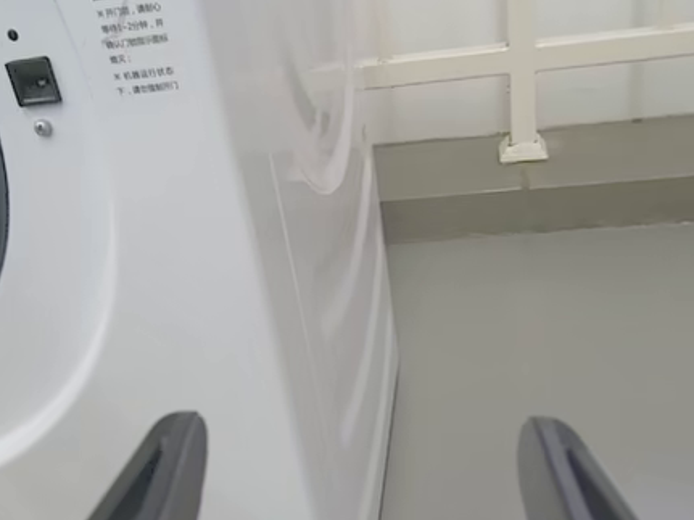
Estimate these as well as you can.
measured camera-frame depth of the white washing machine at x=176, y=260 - 15.2 in
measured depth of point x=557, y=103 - 49.9 in
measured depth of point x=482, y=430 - 30.8 in
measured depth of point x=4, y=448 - 18.8 in
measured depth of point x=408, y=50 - 46.3 in
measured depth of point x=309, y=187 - 19.0 in
